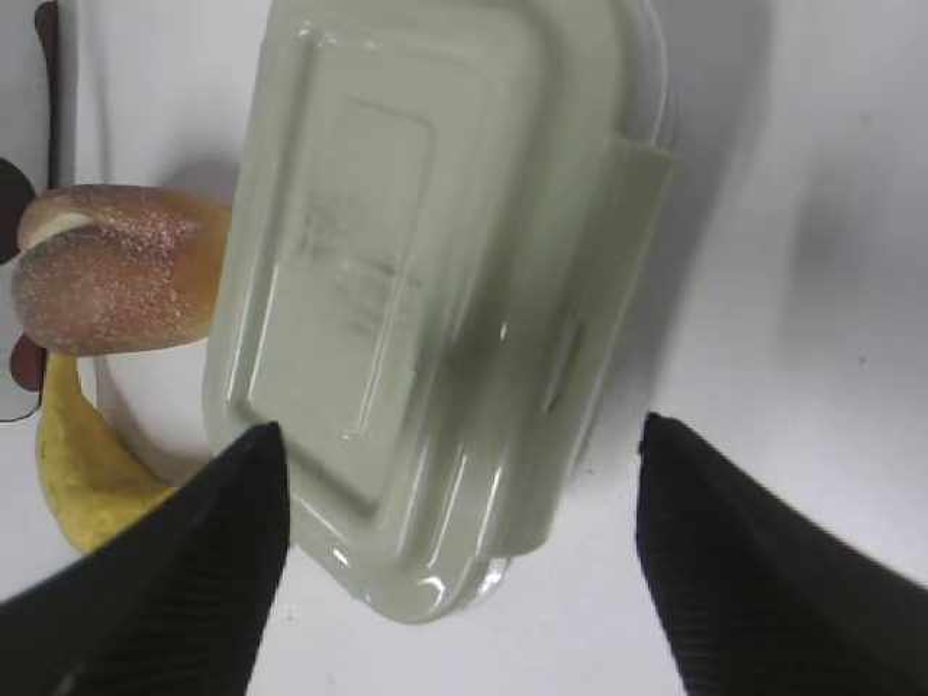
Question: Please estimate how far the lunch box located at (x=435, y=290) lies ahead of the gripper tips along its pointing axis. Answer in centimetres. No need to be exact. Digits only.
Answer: 4

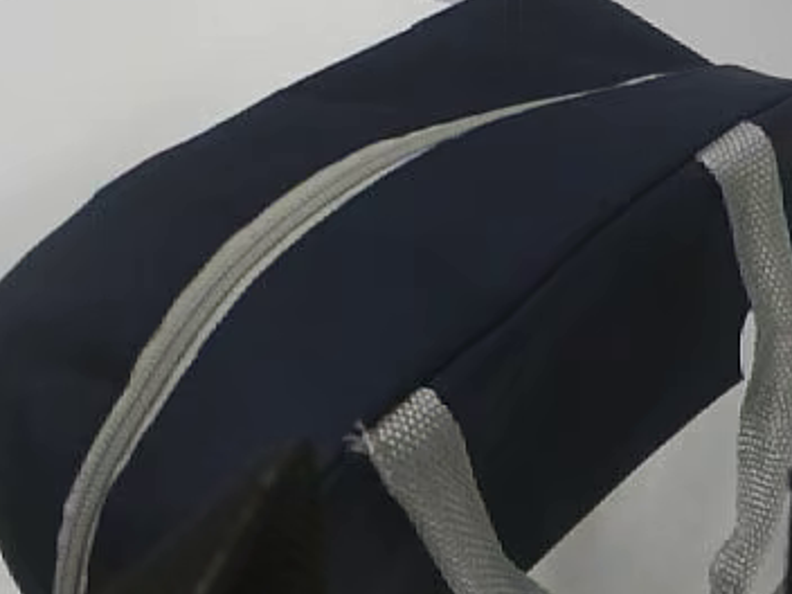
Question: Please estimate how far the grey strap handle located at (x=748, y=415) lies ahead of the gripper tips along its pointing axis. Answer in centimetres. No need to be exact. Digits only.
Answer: 18

